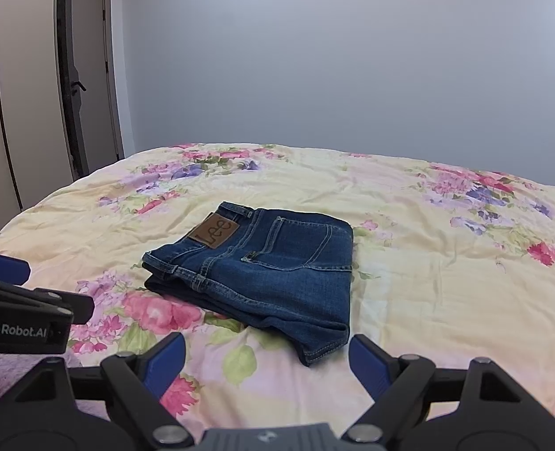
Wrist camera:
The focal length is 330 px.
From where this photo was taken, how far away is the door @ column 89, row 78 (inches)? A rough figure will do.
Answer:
93 in
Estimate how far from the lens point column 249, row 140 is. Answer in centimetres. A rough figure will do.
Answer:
252 cm
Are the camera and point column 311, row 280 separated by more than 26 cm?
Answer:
yes
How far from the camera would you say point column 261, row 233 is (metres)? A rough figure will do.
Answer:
0.53 m
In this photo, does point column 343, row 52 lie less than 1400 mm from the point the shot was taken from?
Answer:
no
